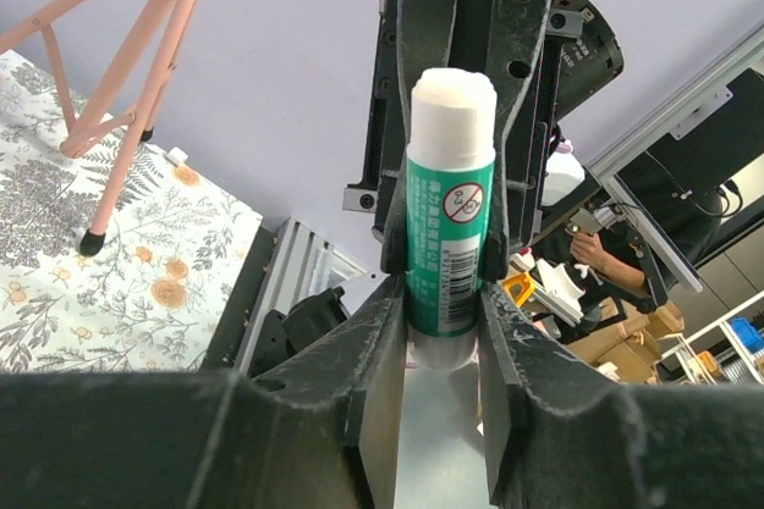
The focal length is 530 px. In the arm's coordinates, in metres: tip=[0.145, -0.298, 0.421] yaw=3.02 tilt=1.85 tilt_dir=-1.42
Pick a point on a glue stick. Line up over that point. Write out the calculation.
Glue stick: pixel (451, 155)
Spot straight below the gripper: (441, 287)
Offset right in the picture ~ -0.031 m
Offset up in the picture ~ -0.022 m (as if seen from straight overhead; perspective puts the point's pixel above the landing spot)
Picture right, in the arm's axes = (cos(yaw), sin(yaw)) = (cos(3.02), sin(3.02)) = (-0.993, 0.121)
Picture up, in the arm's axes = (-sin(yaw), cos(yaw)) = (-0.121, -0.993)
Move = offset right * picture right + offset up * picture up = -0.031 * (-0.993, 0.121) + (-0.022) * (-0.121, -0.993) = (0.033, 0.018) m
New position = tip + move = (0.145, -0.298) + (0.033, 0.018) = (0.178, -0.280) m
Distance to move = sqrt(0.033**2 + 0.018**2) = 0.038 m
Already lined up (within 0.02 m)? 0.038 >= 0.02, so no
